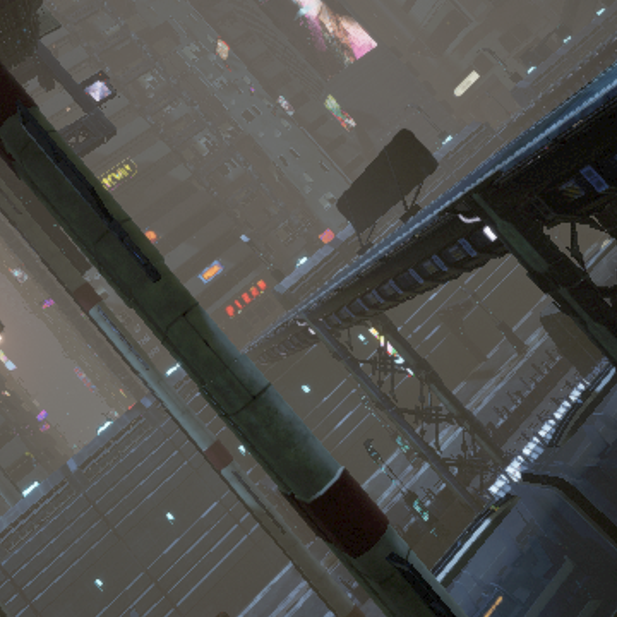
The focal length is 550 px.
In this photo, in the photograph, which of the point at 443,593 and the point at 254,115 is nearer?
the point at 443,593

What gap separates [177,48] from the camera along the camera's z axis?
179ft

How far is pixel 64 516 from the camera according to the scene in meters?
32.0

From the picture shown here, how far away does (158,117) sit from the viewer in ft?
173

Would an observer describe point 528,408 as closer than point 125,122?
Yes

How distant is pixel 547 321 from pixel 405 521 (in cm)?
1258

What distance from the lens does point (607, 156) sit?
1038 cm

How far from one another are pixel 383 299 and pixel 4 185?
1740 centimetres

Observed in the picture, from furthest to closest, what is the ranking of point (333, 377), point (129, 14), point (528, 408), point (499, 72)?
point (499, 72) → point (129, 14) → point (333, 377) → point (528, 408)

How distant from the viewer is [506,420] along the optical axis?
30.4m

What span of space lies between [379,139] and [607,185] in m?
49.8

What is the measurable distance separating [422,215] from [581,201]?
659 cm

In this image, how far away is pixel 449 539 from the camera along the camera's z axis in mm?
25973

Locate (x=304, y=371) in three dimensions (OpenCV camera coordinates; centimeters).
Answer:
(-56, 428, 3867)

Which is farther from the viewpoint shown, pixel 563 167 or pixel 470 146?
pixel 470 146

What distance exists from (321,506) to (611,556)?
10.4 metres

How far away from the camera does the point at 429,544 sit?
26727 millimetres

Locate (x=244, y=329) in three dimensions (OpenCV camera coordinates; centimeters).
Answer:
(-632, 192, 5121)

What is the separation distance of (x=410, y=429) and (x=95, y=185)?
65.6 ft

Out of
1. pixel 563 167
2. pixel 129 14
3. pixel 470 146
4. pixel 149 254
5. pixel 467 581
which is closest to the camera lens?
pixel 149 254

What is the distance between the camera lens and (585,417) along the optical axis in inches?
658

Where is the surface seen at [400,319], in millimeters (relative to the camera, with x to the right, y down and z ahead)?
(6451, 725, 41882)

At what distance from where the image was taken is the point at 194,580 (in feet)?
110
